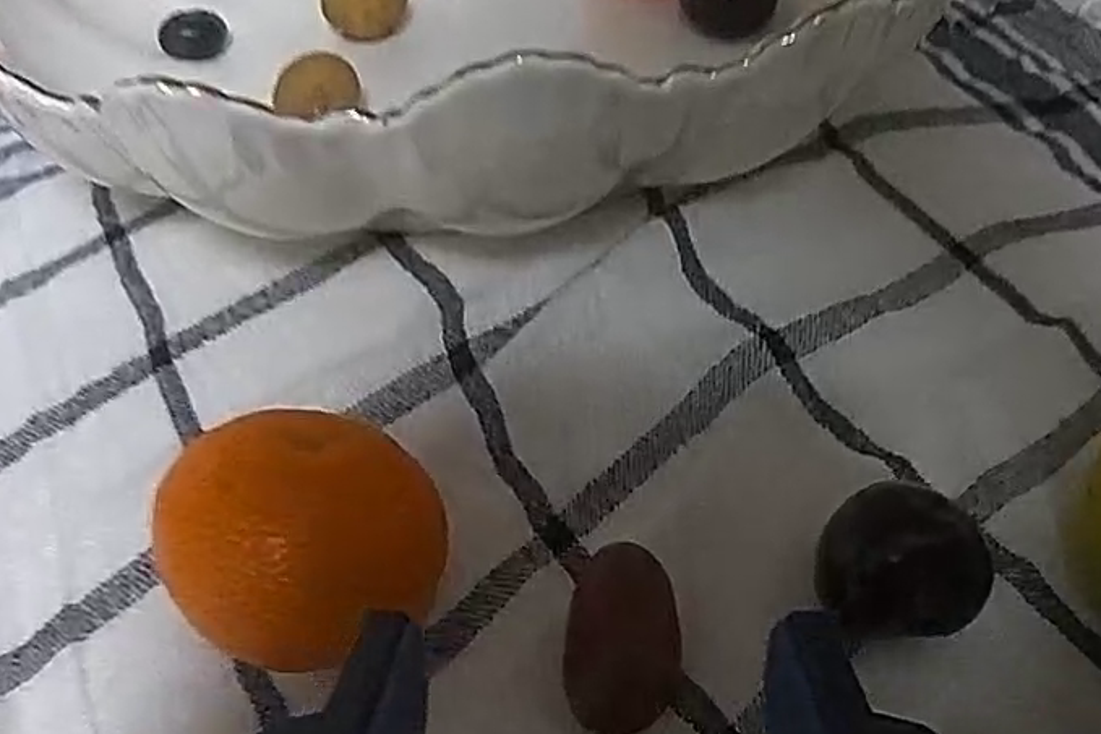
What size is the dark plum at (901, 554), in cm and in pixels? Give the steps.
True size: about 2.6 cm
Edge pixels: (893, 479), (910, 639)
Apparent size = sqrt((910 - 893)^2 + (639 - 479)^2) = 161 px
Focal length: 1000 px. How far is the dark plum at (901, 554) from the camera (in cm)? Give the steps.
Distance = focal length * true size / apparent size = 1000 * 2.6 / 161 = 16.1 cm
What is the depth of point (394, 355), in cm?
20.7
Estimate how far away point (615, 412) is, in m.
0.20
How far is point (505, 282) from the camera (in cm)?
22.1
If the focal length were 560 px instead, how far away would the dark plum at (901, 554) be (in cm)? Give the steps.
Distance = focal length * true size / apparent size = 560 * 2.6 / 161 = 9.0 cm
